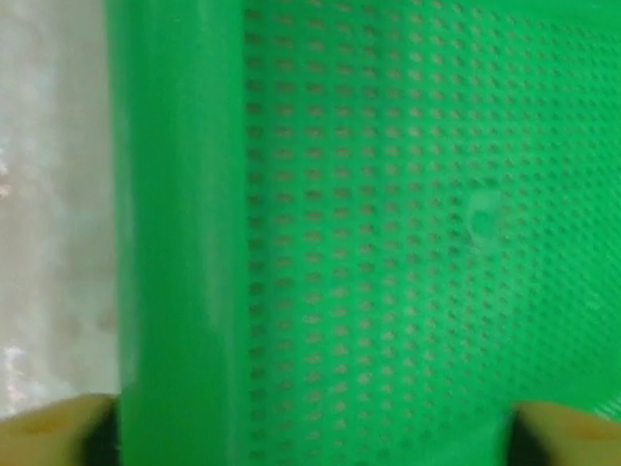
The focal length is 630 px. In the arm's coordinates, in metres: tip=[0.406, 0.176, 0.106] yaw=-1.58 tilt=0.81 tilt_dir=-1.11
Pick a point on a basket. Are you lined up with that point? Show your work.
Basket: pixel (176, 128)
Where the gripper would land, going straight down: (72, 301)
Offset right in the image ≈ -0.023 m, ignoring height (the point only appears right of the landing spot because of the viewpoint)
Offset up in the image ≈ 0.045 m
Image right, in the arm's axes = (cos(yaw), sin(yaw)) = (cos(-1.58), sin(-1.58)) = (-0.009, -1.000)
Image up, in the arm's axes = (-sin(yaw), cos(yaw)) = (1.000, -0.009)
Move = offset right × image right + offset up × image up = -0.023 × (-0.009, -1.000) + 0.045 × (1.000, -0.009) = (0.045, 0.023) m
New position = tip + move = (0.406, 0.176) + (0.045, 0.023) = (0.451, 0.199) m
Length of the move = √(0.045² + 0.023²) = 0.051 m
Lined up (within 0.02 m)? 0.051 ≥ 0.02, so no
